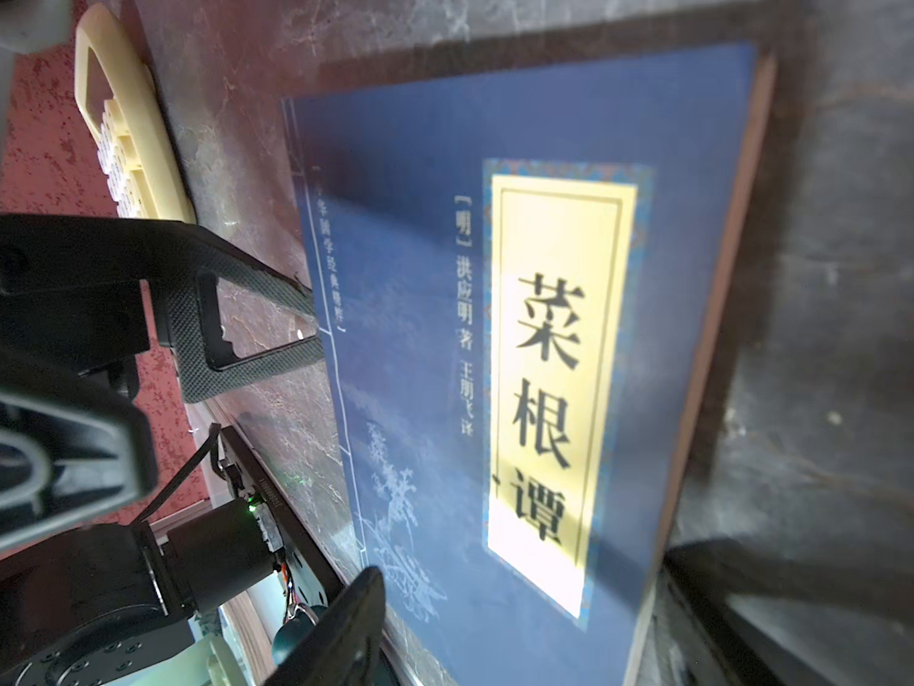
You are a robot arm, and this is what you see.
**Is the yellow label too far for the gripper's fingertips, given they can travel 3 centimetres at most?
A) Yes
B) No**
A

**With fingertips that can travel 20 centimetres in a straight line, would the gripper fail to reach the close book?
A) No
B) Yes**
A

